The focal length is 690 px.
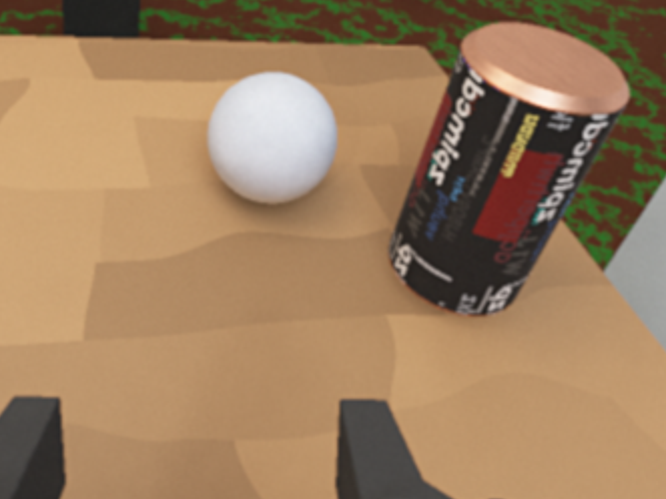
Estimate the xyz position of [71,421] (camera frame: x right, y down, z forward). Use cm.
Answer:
(-9.7, 6.3, 25.3)

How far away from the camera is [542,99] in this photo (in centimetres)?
25.3

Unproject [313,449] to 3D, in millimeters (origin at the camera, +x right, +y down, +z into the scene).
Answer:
(-8, 75, 269)

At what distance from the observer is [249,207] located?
358 mm

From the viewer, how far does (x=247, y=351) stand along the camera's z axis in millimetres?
294

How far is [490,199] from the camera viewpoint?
0.935 feet

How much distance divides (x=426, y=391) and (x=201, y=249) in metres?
0.12

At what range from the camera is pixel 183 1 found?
7.168 ft

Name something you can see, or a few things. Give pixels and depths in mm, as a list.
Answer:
- can (502, 165): 273 mm
- ball (271, 137): 316 mm

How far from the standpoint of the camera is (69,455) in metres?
0.24

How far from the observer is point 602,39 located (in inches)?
103.34

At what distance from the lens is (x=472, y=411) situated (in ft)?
0.98
